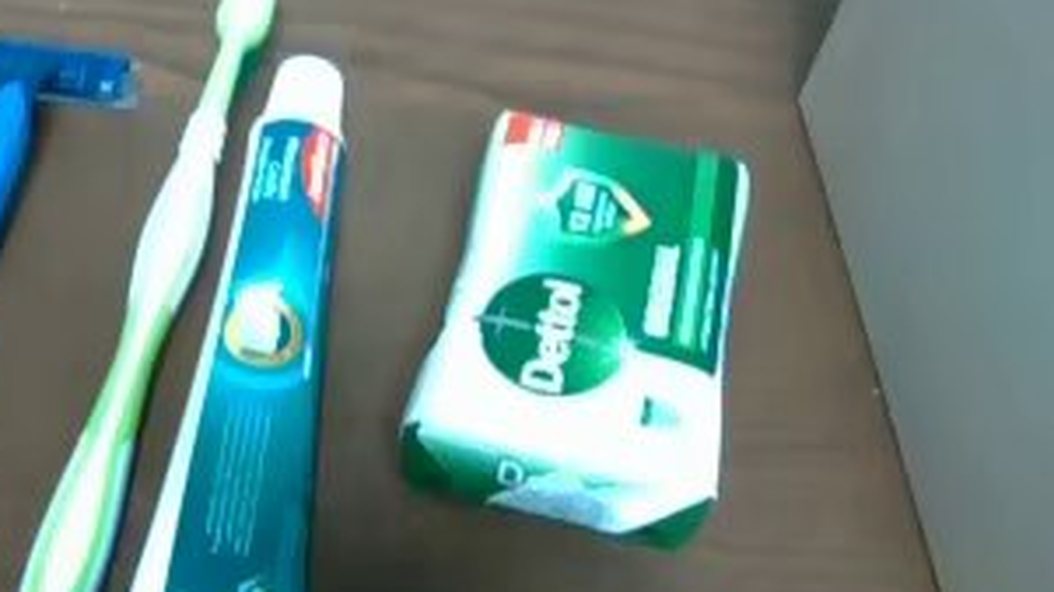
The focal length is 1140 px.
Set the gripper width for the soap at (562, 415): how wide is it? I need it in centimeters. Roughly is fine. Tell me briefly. Something like 5 centimeters.
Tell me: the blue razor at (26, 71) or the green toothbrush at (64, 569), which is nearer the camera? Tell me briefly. That's the green toothbrush.
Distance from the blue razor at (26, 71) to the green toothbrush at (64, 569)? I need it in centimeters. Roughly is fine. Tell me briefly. Looks like 13 centimeters.
